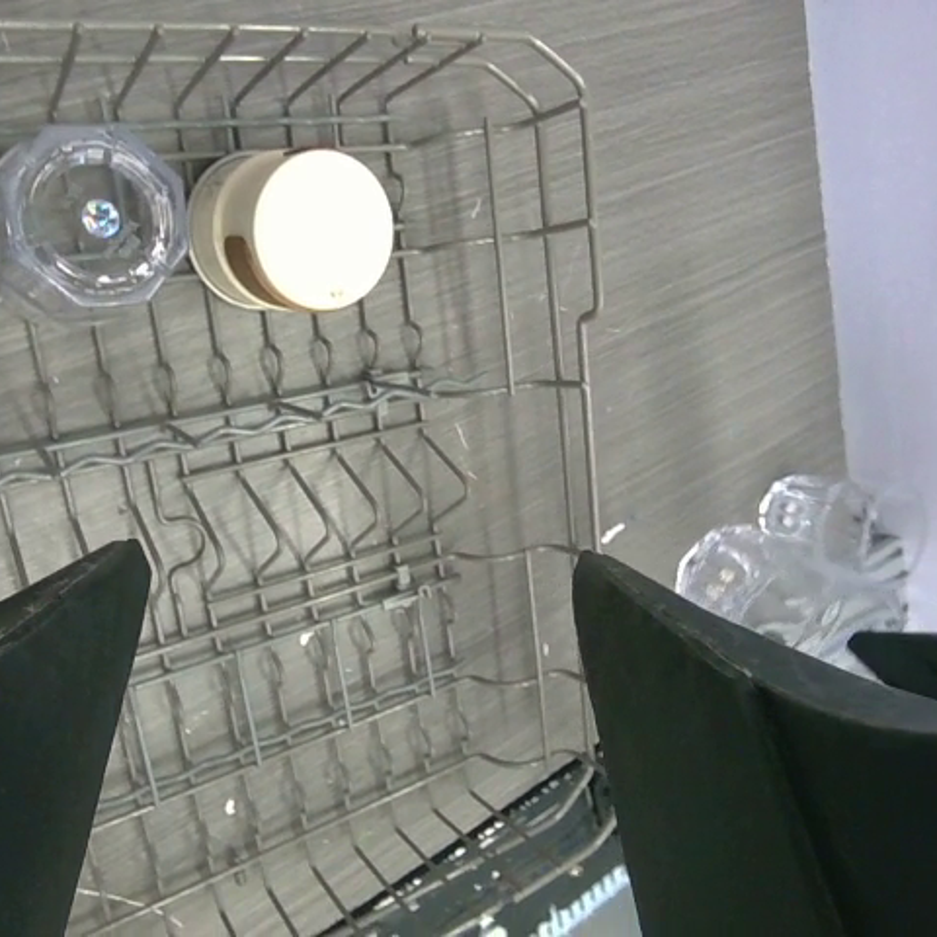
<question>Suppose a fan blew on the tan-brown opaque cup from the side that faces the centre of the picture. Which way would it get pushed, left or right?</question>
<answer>Left.</answer>
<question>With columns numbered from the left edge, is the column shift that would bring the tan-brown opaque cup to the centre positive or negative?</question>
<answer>Positive.</answer>
